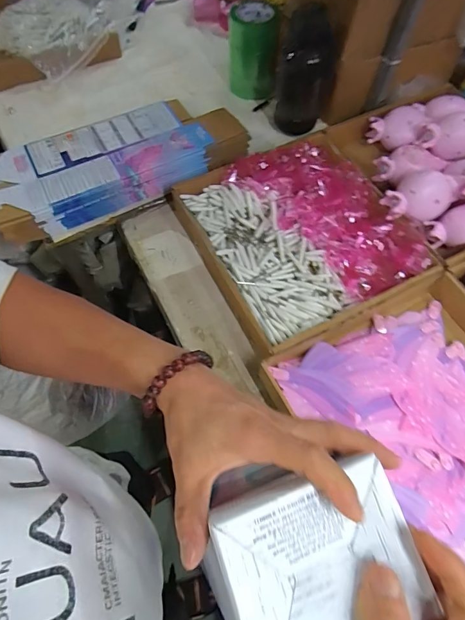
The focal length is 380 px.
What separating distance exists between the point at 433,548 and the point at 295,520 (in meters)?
0.07

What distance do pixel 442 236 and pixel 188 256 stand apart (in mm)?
462

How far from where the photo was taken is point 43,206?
2.187ft

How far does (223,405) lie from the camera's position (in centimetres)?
24.9

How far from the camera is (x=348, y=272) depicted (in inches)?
27.20

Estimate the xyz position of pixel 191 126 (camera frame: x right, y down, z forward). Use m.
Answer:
(-0.085, -0.376, 0.772)

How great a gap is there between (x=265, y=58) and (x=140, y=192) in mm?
424

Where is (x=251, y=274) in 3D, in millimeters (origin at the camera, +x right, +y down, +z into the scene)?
(33, -63, 666)

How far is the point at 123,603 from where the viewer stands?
0.29 meters

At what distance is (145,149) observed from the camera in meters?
0.74

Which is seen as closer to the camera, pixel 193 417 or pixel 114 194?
pixel 193 417

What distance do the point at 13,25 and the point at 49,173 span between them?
53.1 cm

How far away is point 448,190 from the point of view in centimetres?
66.9

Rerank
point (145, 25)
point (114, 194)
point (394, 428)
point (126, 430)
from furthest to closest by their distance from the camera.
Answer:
1. point (126, 430)
2. point (145, 25)
3. point (114, 194)
4. point (394, 428)

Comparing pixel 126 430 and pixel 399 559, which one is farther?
pixel 126 430

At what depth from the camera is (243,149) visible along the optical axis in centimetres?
77.7

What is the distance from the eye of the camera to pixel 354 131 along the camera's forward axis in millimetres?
816

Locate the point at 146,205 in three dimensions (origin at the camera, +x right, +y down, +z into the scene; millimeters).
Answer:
(-173, -212, 762)

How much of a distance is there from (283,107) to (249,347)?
0.54 m

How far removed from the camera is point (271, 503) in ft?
0.70

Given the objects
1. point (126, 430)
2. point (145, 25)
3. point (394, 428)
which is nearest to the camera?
point (394, 428)

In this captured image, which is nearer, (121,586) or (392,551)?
(392,551)

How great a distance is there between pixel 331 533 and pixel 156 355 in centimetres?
16.0
